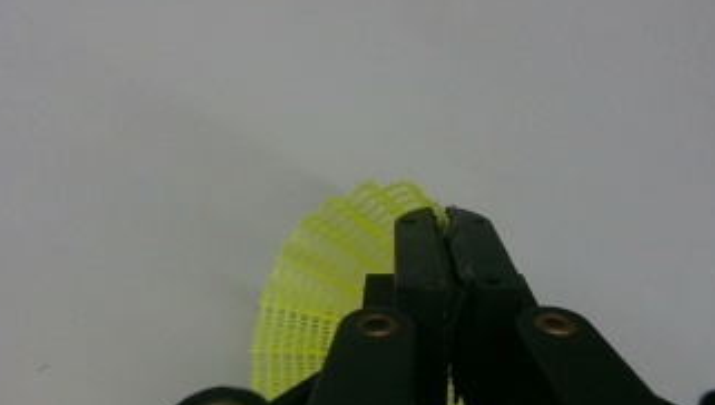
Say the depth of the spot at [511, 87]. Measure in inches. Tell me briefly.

Its depth is about 8.3 inches.

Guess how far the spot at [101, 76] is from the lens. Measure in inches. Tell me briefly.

About 7.1 inches from the camera.

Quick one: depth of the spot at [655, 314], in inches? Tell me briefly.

The depth is 6.9 inches.

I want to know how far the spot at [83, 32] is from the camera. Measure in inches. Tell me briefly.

Close to 7.4 inches.

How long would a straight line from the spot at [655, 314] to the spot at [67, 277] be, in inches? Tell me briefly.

They're about 7.9 inches apart.

